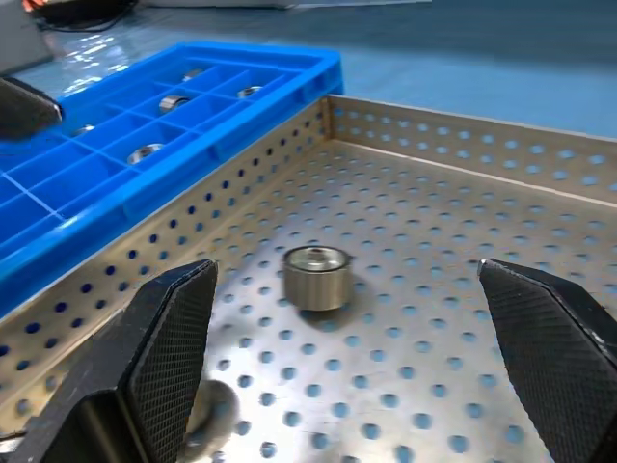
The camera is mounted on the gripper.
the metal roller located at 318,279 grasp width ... 0.033 m
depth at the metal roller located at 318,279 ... 0.176 m
